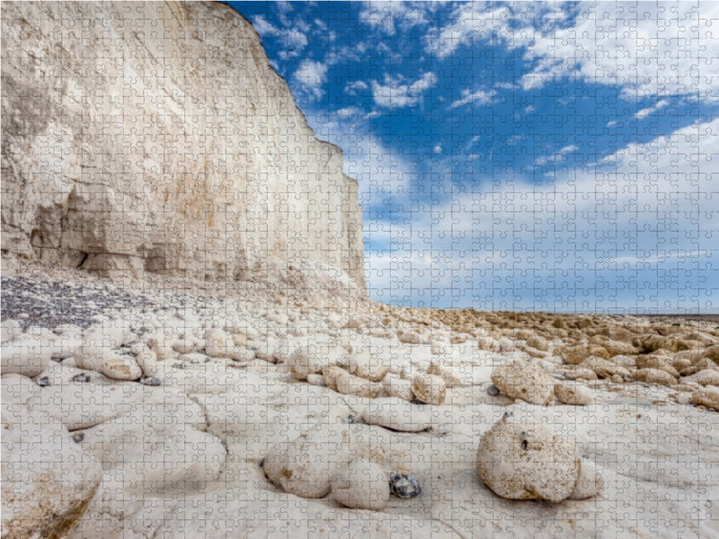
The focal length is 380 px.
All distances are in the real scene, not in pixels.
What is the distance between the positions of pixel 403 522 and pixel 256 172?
12276 mm

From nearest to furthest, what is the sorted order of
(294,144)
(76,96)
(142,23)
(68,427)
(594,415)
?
(68,427) < (594,415) < (76,96) < (142,23) < (294,144)

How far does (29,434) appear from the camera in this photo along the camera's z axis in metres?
1.35

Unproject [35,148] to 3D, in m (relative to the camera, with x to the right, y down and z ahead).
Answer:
(-5.27, -1.97, 6.15)

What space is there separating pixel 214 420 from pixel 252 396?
422mm

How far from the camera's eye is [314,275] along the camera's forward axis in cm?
1282

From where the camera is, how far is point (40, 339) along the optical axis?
122 inches

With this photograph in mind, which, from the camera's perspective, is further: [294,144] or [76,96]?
[294,144]

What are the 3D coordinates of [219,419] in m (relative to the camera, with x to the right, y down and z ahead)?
(-0.86, 0.92, 2.33)

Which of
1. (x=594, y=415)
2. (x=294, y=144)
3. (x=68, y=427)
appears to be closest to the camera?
(x=68, y=427)

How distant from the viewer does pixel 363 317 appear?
26.8 ft

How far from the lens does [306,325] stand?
5.74 metres

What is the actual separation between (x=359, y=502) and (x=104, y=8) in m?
9.96

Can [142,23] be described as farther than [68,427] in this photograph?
Yes

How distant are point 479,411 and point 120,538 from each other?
81.4 inches

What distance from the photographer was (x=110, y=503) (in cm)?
142

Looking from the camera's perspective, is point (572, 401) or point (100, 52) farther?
point (100, 52)

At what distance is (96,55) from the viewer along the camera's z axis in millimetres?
7148

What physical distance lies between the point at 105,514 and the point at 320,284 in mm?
11412

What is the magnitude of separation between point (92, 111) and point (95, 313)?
4.52m

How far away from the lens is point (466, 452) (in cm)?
198

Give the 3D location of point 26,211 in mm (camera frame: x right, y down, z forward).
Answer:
(-5475, -953, 6223)

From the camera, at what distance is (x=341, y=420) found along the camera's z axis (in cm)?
232
